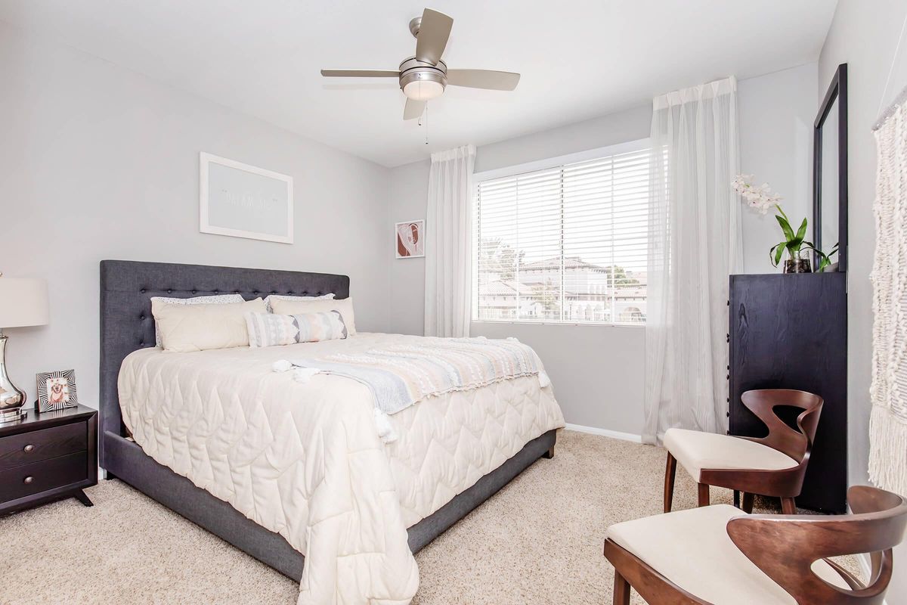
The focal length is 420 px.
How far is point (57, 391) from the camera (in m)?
2.393
